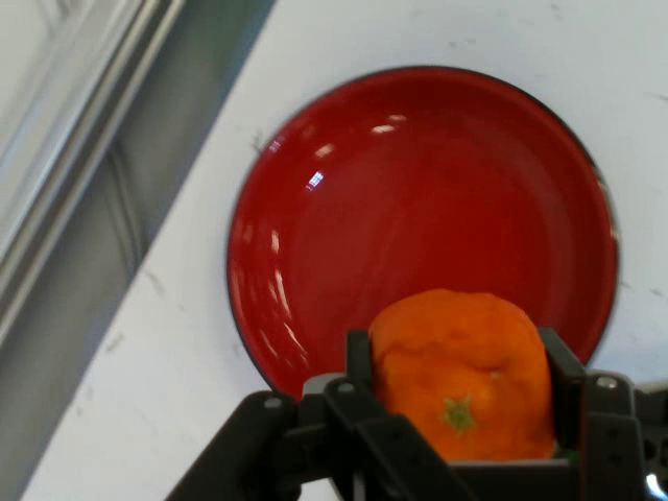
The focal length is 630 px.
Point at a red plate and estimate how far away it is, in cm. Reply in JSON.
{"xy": [419, 180], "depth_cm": 43.5}
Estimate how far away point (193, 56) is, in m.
0.578
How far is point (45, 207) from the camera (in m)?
0.514
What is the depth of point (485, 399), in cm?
14.8
